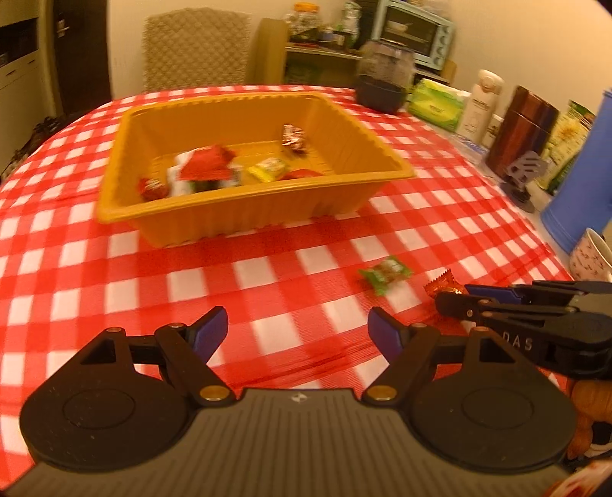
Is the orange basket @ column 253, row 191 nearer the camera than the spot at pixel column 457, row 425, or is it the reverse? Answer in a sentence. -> Pretty sure it's the spot at pixel column 457, row 425.
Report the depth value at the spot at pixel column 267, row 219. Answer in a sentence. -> It's 9.9 inches away.
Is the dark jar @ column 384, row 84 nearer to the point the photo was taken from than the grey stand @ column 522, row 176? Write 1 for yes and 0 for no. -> 0
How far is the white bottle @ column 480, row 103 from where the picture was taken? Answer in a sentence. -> It's about 18.2 inches away.
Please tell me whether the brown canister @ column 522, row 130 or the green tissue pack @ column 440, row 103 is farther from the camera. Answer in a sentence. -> The green tissue pack is farther.
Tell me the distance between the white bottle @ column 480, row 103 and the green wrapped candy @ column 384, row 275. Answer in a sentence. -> It comes to 20.0 inches.
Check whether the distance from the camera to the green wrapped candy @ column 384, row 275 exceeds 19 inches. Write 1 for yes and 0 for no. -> 0
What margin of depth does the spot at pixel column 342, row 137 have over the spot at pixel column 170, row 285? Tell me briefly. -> 5.0 inches behind.
